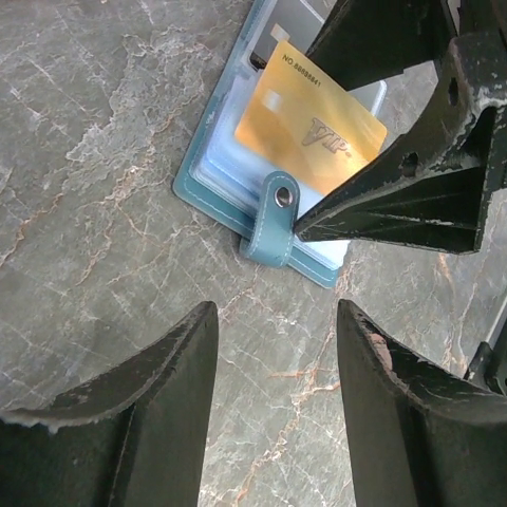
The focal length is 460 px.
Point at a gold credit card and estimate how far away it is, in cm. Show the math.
Location: (306, 126)
Endpoints: (272, 161), (338, 84)
Span in pixels = √((338 − 272)² + (161 − 84)²) = 101 px
Physical span ≈ 5.4 cm
Depth = focal length × physical span ÷ span in pixels = 460 × 5.4 ÷ 101 = 24.6 cm
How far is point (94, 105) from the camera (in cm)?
18.7
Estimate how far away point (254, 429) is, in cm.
20.7
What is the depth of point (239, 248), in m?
0.220
